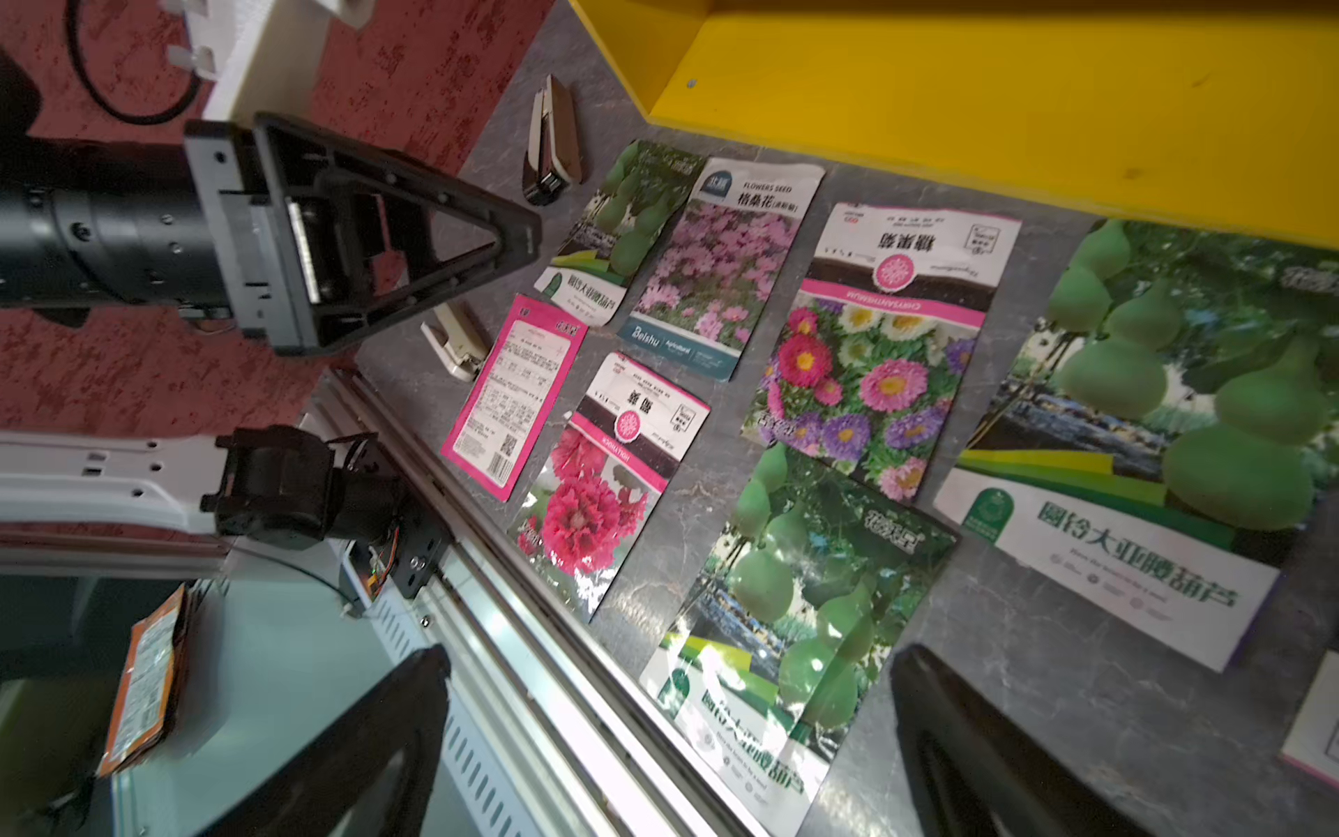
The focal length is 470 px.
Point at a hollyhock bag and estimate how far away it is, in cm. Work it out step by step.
Location: (625, 440)
Edges: (545, 579), (661, 378)
Apparent size = √((661 − 545)² + (579 − 378)²) = 232 px
True size ≈ 17.6 cm
Distance = focal length × true size ÷ apparent size = 470 × 17.6 ÷ 232 = 35.7 cm
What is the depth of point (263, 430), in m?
0.395
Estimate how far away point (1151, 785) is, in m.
0.191
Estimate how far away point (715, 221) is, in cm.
38.6
